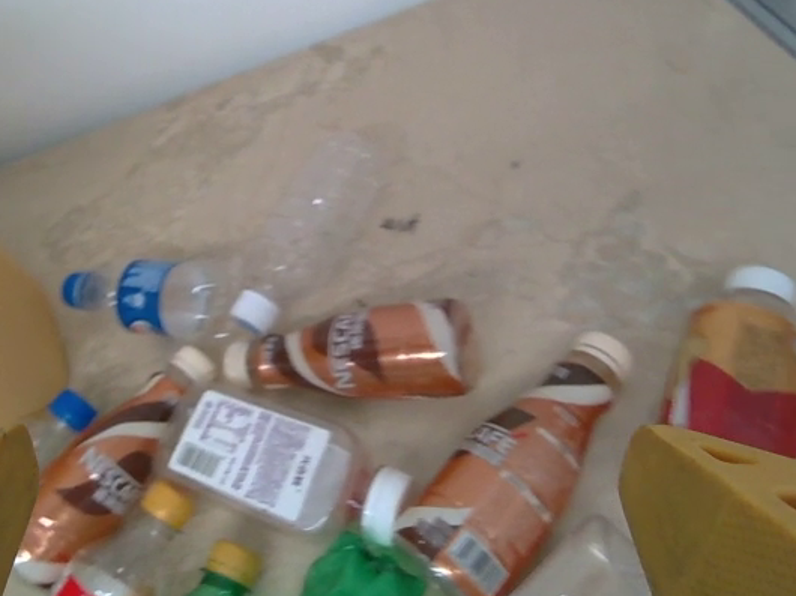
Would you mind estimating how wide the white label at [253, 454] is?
approximately 5.3 centimeters
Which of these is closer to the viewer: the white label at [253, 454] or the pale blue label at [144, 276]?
the white label
